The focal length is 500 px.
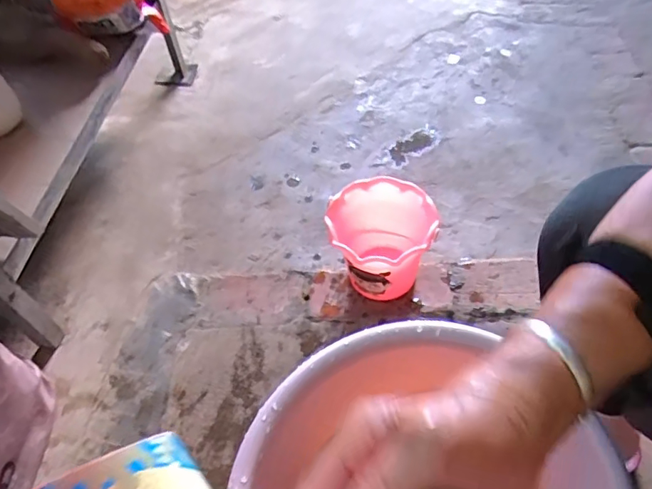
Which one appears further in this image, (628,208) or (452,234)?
(452,234)

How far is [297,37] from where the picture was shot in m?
1.41

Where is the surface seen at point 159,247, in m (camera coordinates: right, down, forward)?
(-0.305, 0.009, 0.983)

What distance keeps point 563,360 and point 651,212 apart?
0.10 metres

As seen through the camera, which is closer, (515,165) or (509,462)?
(509,462)

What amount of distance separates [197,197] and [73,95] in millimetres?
499

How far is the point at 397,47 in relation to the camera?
53.30 inches

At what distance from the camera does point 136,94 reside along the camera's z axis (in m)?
1.30

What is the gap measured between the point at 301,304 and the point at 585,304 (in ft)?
2.11

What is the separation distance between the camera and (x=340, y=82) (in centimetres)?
126.9

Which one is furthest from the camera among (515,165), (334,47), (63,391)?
(334,47)

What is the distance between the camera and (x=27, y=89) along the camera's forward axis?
1.29 metres

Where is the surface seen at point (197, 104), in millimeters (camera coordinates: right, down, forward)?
(-297, -324, 1259)

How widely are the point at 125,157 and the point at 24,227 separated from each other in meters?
0.44

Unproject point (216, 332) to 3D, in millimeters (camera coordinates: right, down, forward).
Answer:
(-175, 145, 837)

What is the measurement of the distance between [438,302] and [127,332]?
1.645 ft

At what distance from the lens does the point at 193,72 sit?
1330 millimetres

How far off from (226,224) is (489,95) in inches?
26.88

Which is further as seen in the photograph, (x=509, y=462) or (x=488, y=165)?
(x=488, y=165)

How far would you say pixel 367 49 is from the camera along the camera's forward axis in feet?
4.51

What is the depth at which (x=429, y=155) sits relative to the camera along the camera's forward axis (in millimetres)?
1079

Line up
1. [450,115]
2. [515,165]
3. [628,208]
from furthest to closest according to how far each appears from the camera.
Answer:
[450,115]
[515,165]
[628,208]

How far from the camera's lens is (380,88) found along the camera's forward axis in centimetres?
124.7
